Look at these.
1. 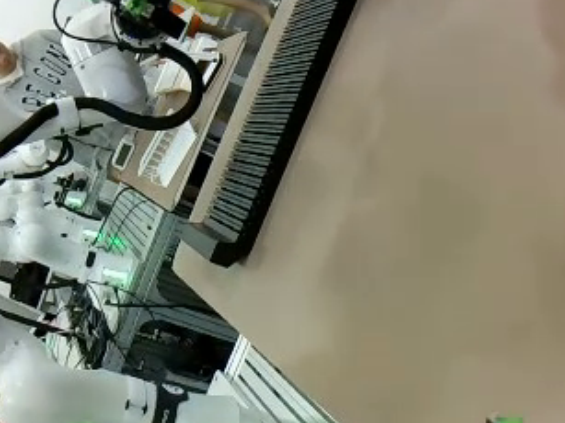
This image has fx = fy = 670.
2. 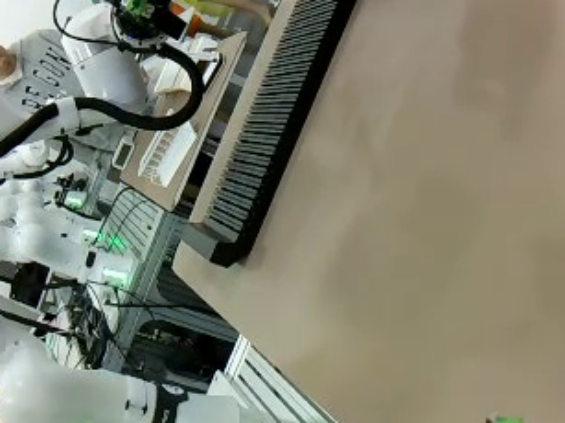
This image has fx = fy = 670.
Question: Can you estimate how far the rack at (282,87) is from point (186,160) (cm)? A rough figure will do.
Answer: 108

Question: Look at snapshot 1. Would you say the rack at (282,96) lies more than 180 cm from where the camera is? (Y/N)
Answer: N

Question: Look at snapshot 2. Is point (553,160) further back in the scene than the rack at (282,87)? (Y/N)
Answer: N

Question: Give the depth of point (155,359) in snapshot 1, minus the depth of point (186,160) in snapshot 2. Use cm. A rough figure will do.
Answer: 51

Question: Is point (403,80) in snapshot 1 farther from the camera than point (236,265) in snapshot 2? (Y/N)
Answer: N

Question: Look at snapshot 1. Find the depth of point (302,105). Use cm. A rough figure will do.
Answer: 88

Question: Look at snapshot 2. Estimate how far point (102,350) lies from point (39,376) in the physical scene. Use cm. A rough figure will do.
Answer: 117

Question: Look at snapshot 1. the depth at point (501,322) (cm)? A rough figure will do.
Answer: 44

